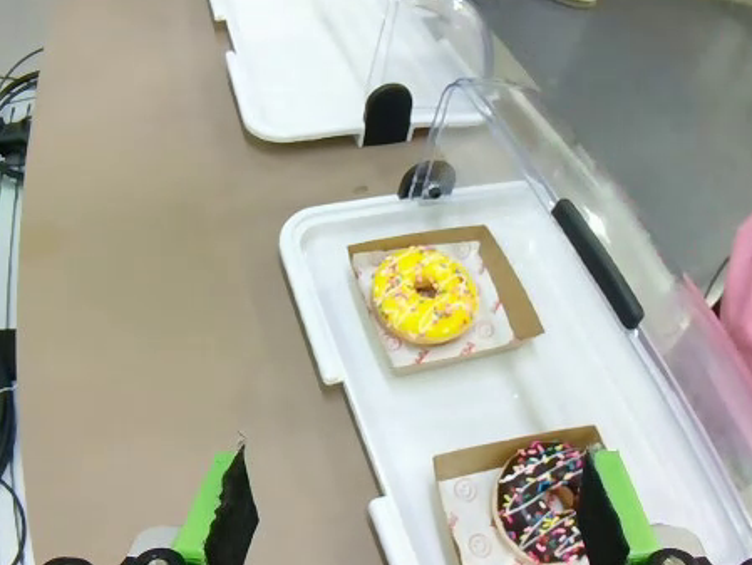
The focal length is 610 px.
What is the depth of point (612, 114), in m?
2.512
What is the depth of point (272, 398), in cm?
47.1
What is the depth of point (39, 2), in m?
2.217
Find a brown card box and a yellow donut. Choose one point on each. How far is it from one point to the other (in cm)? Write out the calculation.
Brown card box: pixel (526, 326), depth ≈ 52.0 cm
Yellow donut: pixel (426, 299), depth ≈ 51.1 cm
Difference across the image ≈ 9.1 cm
Depth difference = 52.0 − 51.1 = 0.9 cm
Straight-line distance = √(difference across the image² + depth difference²) = √(9.1² + 0.9²) = 9.1 cm
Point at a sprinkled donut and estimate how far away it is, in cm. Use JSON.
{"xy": [538, 493], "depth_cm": 41.5}
